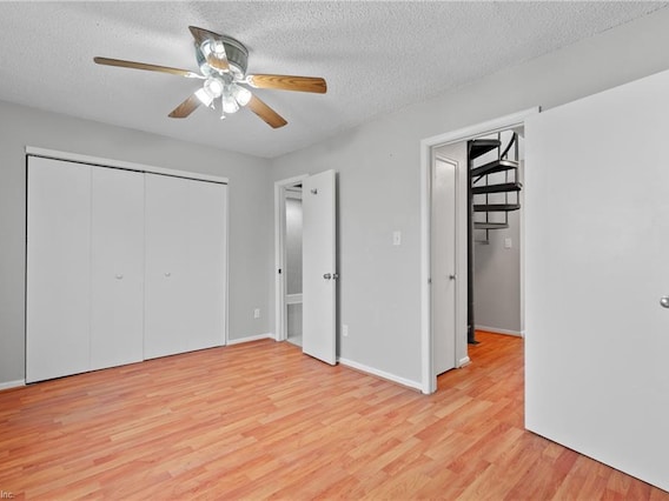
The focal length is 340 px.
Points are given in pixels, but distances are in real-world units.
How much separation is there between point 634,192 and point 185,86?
2974mm

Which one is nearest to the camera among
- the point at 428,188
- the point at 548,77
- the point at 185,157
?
the point at 548,77

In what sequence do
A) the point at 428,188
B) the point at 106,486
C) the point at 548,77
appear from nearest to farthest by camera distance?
the point at 106,486
the point at 548,77
the point at 428,188

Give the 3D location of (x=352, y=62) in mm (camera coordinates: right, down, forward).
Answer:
(126, -1257, 2258)

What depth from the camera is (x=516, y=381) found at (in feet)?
9.49

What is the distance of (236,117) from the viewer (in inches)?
126

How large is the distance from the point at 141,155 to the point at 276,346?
8.53 feet

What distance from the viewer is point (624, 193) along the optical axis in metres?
1.68

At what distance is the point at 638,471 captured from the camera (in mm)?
1616

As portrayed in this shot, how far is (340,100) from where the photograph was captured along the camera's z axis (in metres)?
2.82

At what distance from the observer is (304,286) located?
12.7 feet

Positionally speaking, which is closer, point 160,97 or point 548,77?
point 548,77

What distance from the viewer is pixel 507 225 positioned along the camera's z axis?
4.43 m

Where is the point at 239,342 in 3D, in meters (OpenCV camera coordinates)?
(-1.18, 1.16, 4.31)

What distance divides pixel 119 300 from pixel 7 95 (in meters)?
1.93

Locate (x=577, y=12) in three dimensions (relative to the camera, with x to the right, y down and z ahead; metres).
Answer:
(1.28, -1.26, 1.72)

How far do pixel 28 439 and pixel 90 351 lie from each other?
1.26m

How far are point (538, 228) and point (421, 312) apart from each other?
1114mm

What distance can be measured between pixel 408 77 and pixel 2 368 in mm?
4039

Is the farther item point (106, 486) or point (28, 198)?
point (28, 198)

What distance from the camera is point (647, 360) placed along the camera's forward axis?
160 cm

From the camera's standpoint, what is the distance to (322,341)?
3.59m

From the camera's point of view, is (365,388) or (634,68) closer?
(634,68)
